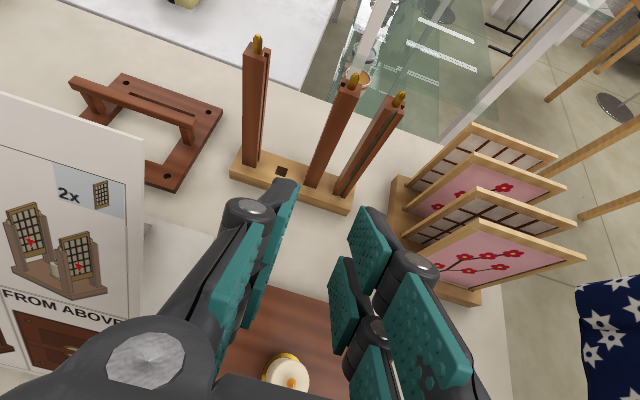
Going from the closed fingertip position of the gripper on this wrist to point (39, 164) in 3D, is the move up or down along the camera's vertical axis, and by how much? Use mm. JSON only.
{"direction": "up", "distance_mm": 45}

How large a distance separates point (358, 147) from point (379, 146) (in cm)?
3.2

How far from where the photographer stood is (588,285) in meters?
0.47

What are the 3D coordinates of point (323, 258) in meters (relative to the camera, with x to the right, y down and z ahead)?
(0.005, 0.089, 0.419)

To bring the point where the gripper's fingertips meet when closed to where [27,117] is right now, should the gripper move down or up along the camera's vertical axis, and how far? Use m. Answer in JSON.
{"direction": "up", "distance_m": 0.068}

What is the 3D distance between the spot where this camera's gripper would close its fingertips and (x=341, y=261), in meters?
0.02

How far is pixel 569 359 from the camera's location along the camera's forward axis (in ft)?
4.24

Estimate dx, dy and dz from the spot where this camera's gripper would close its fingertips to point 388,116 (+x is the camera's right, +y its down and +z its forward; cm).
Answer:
(7.7, -11.5, 17.0)

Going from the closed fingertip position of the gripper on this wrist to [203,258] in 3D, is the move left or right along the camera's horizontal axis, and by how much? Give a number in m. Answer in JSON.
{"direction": "left", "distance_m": 0.025}

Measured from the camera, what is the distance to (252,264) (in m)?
0.07

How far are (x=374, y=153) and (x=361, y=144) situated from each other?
20mm

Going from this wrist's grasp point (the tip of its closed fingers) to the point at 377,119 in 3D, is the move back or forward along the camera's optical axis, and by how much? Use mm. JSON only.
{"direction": "forward", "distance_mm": 171}

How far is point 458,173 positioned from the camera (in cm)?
35.1

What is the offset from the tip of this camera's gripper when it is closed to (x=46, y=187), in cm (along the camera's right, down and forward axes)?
(-16.0, -3.3, 3.7)

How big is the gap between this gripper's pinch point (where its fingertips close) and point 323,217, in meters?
0.33

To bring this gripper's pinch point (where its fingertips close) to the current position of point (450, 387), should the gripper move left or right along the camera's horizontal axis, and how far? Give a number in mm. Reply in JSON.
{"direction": "right", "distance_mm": 29}

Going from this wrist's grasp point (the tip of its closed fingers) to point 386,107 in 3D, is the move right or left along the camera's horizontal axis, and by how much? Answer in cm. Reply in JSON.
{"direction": "right", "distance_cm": 7.1}

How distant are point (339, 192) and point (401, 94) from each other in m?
0.20

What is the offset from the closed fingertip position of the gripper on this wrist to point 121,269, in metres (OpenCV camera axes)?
(-0.137, 0.024, 0.068)

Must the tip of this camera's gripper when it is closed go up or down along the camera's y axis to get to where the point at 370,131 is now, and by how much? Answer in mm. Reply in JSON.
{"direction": "up", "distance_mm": 103}
